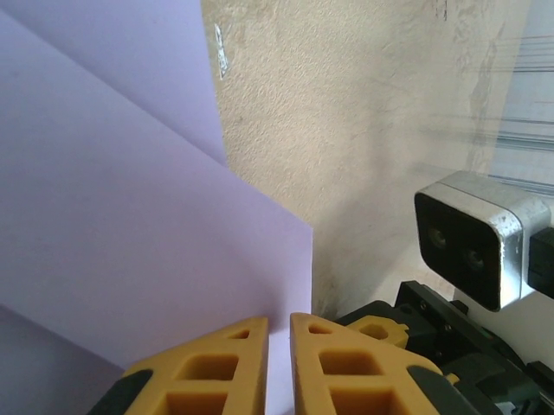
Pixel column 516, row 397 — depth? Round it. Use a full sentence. From the lens, pixel column 516, row 397 is about 12 cm away.
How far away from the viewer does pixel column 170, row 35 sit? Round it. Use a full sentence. The estimated depth of pixel column 170, row 35 from the camera is 7 cm.
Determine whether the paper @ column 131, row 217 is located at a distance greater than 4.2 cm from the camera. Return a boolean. true
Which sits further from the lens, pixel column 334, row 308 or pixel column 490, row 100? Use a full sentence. Out of pixel column 490, row 100 and pixel column 334, row 308, the one further from the camera is pixel column 490, row 100.
